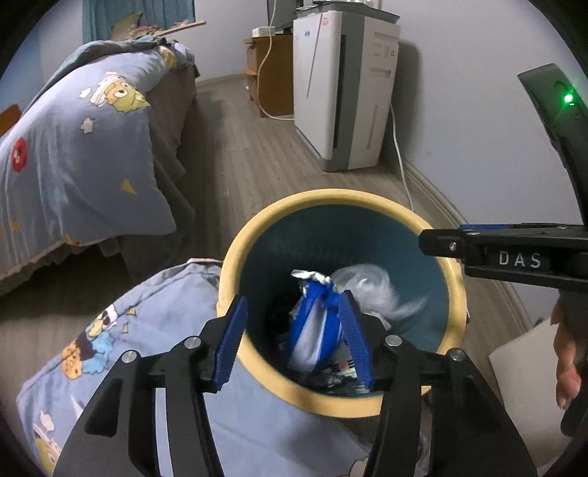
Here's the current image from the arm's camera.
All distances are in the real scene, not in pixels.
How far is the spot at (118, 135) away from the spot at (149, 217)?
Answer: around 16.4 centimetres
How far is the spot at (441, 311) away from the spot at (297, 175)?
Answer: around 65.5 centimetres
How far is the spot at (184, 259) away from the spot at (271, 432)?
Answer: around 49.6 centimetres
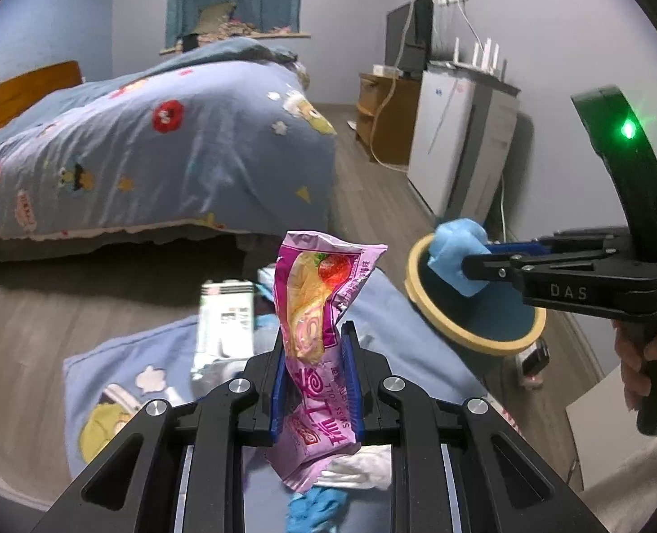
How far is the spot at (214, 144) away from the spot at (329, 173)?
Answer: around 24.1 centimetres
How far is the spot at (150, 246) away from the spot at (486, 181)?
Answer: around 120.7 centimetres
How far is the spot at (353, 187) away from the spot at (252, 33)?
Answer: around 245.5 centimetres
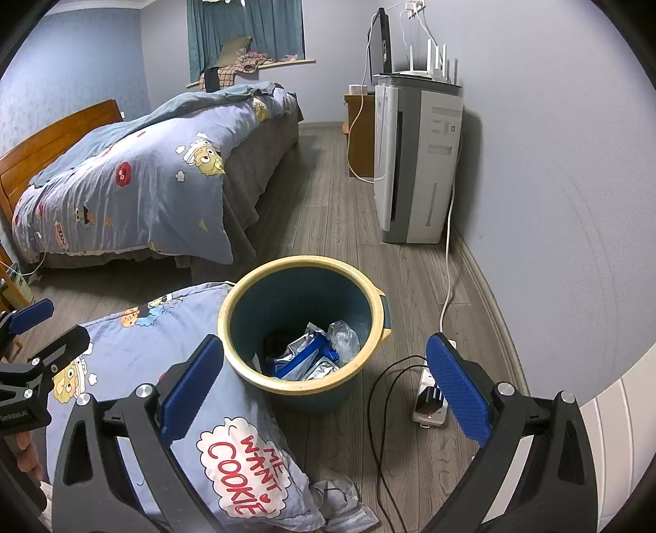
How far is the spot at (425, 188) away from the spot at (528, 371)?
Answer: around 63.7 centimetres
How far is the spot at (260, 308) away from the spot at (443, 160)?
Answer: around 69.5 centimetres
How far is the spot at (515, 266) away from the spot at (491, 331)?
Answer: around 20.1 centimetres
